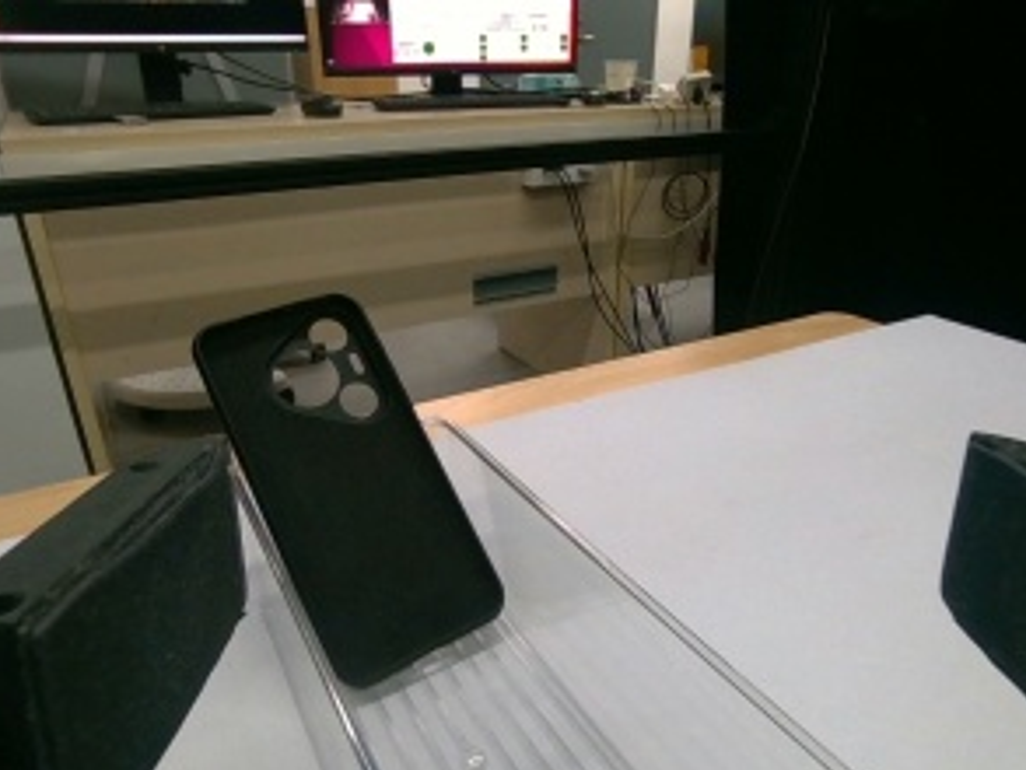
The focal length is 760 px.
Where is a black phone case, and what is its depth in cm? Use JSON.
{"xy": [397, 586], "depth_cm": 31.5}
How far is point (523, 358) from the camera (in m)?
2.248
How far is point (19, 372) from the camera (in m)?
1.259
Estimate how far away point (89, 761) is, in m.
0.063
